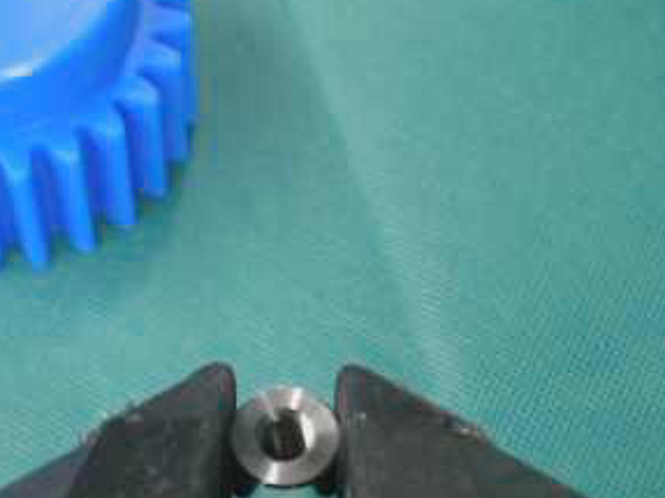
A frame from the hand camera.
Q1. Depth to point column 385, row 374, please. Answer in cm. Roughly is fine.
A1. Its depth is about 28 cm.

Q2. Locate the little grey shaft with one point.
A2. column 286, row 436

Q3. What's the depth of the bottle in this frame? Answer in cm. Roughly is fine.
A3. I can't find the bottle in this picture.

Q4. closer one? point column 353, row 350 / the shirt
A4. I can't spot any shirt.

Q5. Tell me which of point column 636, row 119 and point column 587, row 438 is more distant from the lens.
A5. Point column 636, row 119 lies farther out.

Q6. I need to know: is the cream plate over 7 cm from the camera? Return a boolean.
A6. No cream plate in view, so I can't say.

